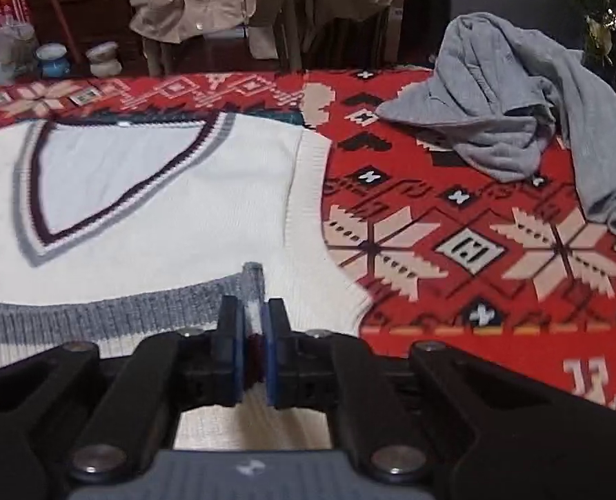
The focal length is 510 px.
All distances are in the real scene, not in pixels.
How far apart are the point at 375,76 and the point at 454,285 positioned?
0.280 m

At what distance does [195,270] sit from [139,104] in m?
0.262

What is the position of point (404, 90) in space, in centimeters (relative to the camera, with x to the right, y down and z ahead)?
(9.5, -15.1, 47.1)

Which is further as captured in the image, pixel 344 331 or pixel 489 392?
pixel 344 331

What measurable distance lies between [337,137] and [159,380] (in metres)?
0.362

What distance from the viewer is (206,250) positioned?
31.4cm

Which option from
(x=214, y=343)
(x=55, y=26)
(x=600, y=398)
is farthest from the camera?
(x=55, y=26)

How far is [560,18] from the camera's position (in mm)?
1342

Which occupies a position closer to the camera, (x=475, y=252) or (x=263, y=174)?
(x=475, y=252)

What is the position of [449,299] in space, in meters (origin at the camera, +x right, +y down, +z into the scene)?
(0.082, 0.030, 0.289)

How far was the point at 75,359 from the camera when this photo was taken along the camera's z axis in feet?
0.256

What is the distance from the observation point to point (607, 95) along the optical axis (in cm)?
35.9

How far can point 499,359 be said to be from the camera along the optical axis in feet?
0.842

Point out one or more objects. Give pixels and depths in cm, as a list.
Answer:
- red patterned blanket (511, 256): 30.9 cm
- grey garment (545, 118): 37.4 cm

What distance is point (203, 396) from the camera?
0.093m

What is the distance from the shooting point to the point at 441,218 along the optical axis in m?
0.338

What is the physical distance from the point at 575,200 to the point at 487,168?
73mm

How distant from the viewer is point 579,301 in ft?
0.910
